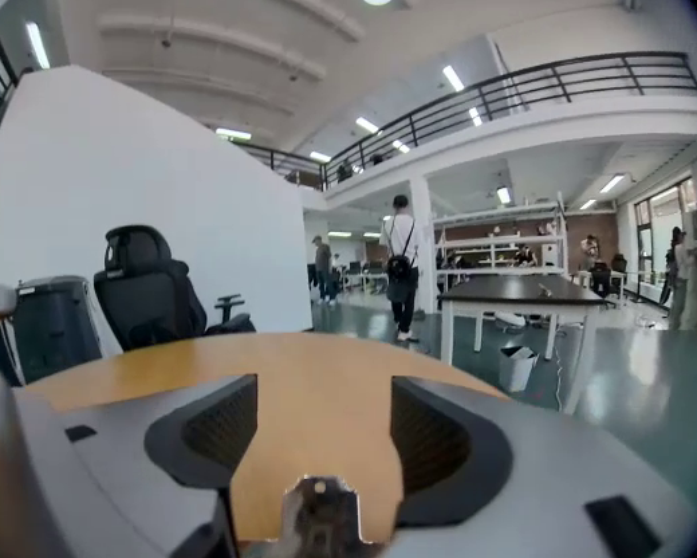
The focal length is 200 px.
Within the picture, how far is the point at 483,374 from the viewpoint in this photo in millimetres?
1453

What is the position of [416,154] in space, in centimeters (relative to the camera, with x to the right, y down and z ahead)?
(116.3, -203.6, 300.4)

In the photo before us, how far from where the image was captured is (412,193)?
329.4 centimetres

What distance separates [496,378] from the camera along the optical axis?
53.54 inches

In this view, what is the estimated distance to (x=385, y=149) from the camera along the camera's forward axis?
4027 millimetres

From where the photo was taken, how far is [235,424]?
0.077m

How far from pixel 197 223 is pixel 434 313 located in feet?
11.847

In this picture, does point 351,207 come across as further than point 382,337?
Yes

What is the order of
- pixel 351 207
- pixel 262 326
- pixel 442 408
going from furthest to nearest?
pixel 351 207
pixel 262 326
pixel 442 408

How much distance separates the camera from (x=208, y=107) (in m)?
3.498

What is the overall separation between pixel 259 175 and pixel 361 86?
3491mm

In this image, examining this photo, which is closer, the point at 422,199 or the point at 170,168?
the point at 170,168

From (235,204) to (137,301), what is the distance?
1732 millimetres

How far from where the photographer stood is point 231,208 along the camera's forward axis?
1907 mm

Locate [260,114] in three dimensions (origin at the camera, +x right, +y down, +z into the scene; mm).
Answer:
(-2317, -4569, 4323)

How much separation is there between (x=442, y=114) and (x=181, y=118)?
4176 mm

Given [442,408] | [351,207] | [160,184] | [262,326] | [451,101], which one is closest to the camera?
[442,408]

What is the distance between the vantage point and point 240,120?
169.63 inches

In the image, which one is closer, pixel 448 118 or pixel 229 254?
pixel 229 254

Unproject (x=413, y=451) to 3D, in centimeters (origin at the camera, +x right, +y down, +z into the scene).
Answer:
(3.4, 8.4, 8.1)

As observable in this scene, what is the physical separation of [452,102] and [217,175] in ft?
13.476

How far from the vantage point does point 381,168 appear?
11.430ft

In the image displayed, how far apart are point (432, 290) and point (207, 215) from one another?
3426 millimetres
